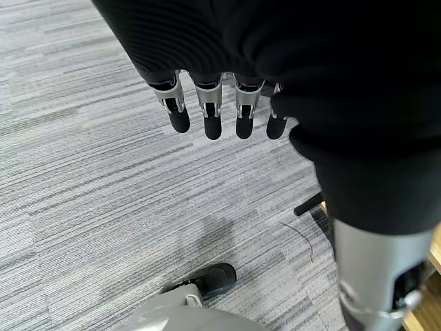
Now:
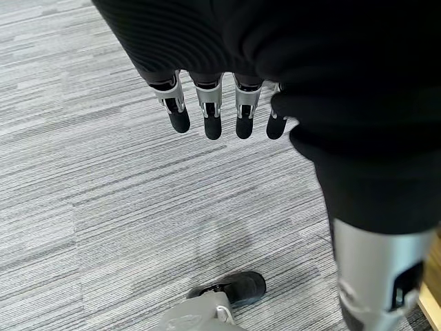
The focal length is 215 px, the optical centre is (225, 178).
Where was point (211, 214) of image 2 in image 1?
[180, 212]
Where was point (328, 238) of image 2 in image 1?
[291, 224]
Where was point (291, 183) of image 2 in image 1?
[256, 176]
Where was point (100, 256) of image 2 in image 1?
[64, 265]
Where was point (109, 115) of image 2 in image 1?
[64, 117]
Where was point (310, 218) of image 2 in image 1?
[275, 208]
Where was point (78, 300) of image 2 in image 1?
[43, 311]
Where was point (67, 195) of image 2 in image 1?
[22, 204]
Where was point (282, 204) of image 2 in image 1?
[249, 197]
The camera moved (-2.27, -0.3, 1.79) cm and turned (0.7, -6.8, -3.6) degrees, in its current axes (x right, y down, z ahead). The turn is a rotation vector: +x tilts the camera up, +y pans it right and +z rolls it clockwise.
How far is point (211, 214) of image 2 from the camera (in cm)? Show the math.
In image 1: (180, 212)
Lens distortion: small
Without the rotation = (180, 212) rotated by (-0.7, 6.8, 3.6) degrees = (204, 212)
Parallax in x = 204 - 211 = -7 px, too small to triangulate
Estimated depth ≈ 62.0 cm
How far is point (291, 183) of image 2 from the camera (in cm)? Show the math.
In image 1: (256, 176)
Lens distortion: small
Without the rotation = (256, 176) rotated by (-0.7, 6.8, 3.6) degrees = (283, 181)
Parallax in x = 283 - 291 = -8 px, too small to triangulate
Estimated depth ≈ 67.1 cm
